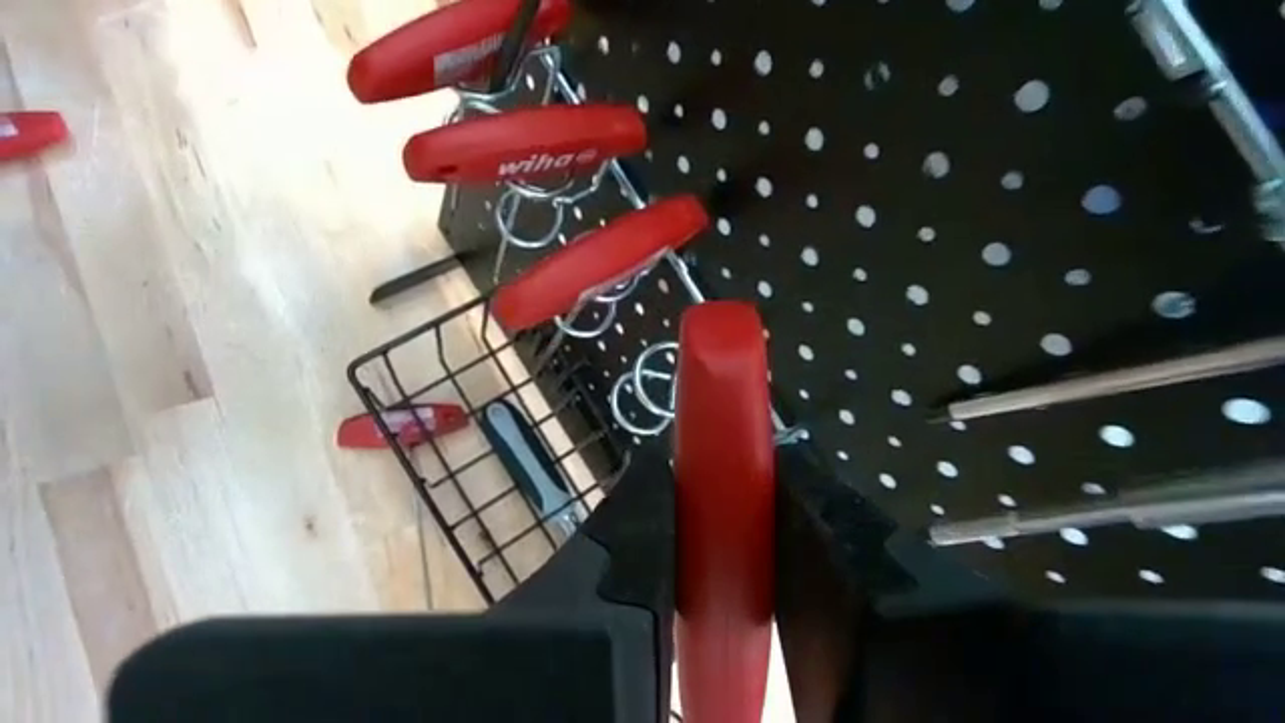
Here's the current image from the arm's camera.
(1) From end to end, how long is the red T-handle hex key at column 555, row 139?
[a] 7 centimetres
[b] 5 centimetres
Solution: [a]
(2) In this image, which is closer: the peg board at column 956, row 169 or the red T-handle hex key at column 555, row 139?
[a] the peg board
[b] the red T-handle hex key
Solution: [a]
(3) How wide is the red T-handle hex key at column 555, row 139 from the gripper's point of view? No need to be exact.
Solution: 2 centimetres.
